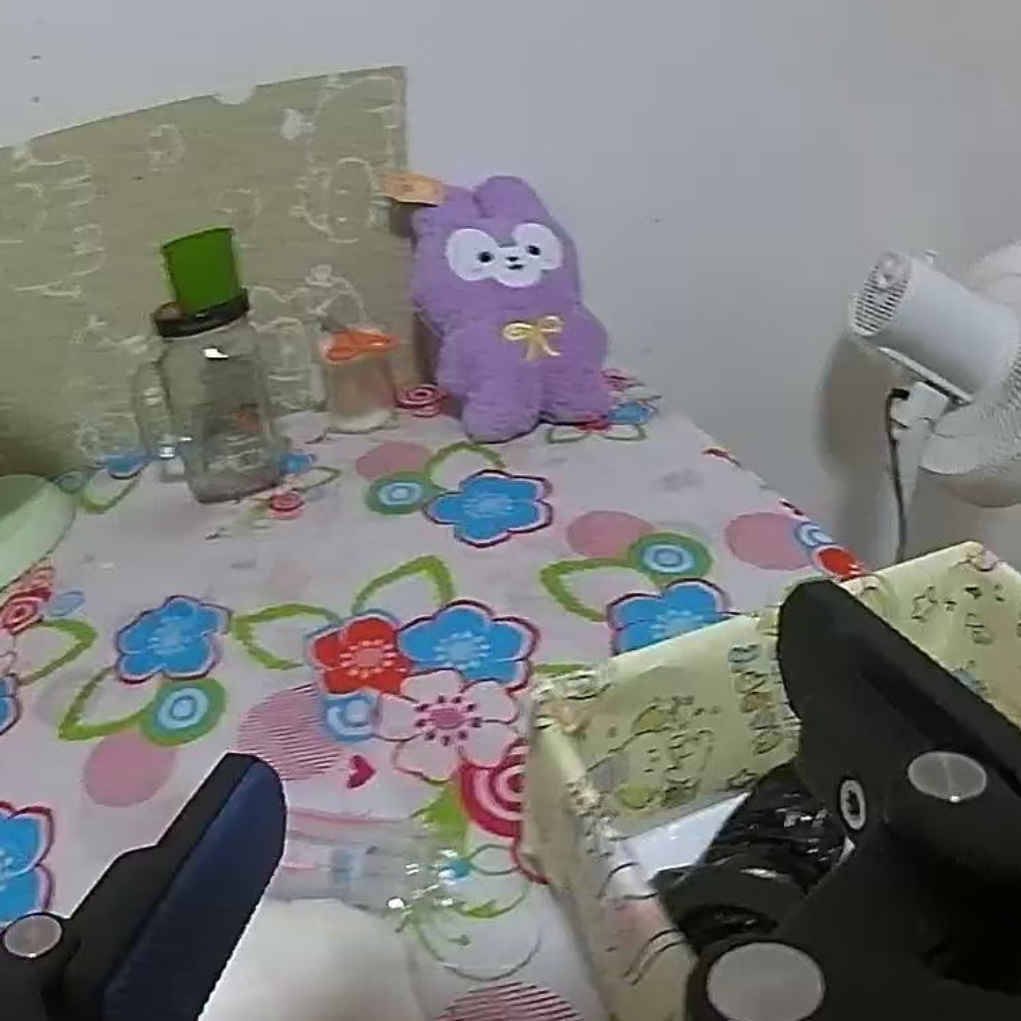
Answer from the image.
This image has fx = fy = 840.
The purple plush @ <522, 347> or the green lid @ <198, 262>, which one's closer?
green lid
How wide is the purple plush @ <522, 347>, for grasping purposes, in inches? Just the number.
4.6
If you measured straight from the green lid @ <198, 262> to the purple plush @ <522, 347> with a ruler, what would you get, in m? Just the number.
0.242
